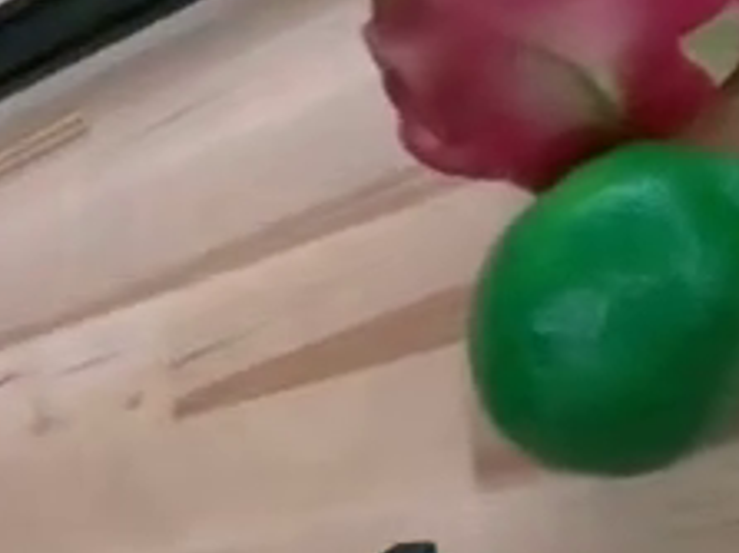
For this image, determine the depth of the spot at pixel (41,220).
17.1 inches.

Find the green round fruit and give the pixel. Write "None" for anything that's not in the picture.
(627,309)

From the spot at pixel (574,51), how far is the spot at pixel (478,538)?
5.4 inches.

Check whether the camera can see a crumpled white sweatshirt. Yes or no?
No.

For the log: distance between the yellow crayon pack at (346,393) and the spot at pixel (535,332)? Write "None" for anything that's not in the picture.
None

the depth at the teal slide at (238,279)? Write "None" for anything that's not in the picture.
None

